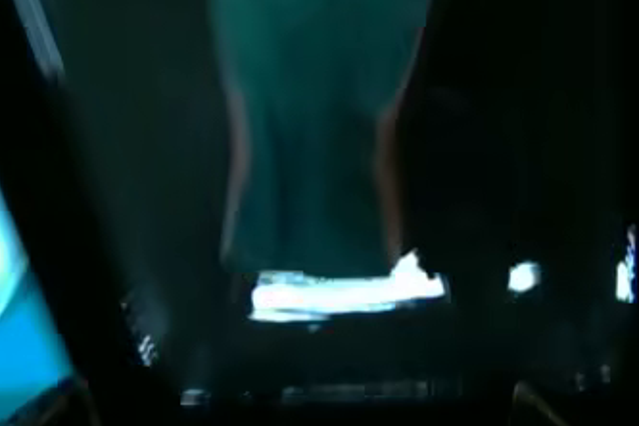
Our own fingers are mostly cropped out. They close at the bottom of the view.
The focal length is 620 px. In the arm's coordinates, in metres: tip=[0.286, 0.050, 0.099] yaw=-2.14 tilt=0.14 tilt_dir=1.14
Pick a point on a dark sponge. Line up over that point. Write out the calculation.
Dark sponge: pixel (313, 131)
Going straight down, the gripper lands at: (345, 156)
Error right in the image: about -0.009 m
Error up in the image: about 0.007 m
Image right, in the arm's axes = (cos(yaw), sin(yaw)) = (cos(-2.14), sin(-2.14)) = (-0.539, -0.842)
Image up, in the arm's axes = (-sin(yaw), cos(yaw)) = (0.842, -0.539)
Move = error right * image right + error up * image up = -0.009 * (-0.539, -0.842) + 0.007 * (0.842, -0.539) = (0.011, 0.004) m
New position = tip + move = (0.286, 0.050) + (0.011, 0.004) = (0.297, 0.054) m
Length of the move = sqrt(0.011^2 + 0.004^2) = 0.012 m
Lined up to begin with (within 0.02 m)? 0.012 < 0.02, so yes
